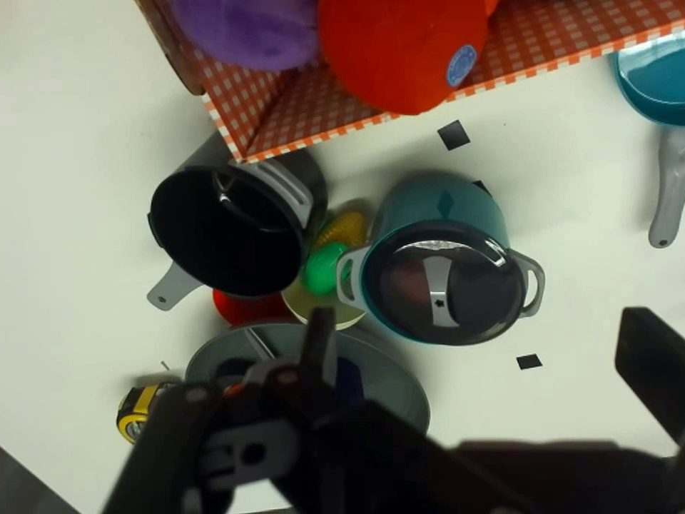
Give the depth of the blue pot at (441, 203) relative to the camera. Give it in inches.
14.2 inches
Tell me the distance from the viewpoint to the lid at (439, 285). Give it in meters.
0.353 meters
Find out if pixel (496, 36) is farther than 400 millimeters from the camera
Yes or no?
no
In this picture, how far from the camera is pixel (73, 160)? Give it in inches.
18.1 inches
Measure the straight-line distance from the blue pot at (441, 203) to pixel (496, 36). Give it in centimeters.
11.1 centimeters
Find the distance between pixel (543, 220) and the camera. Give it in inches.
16.6 inches
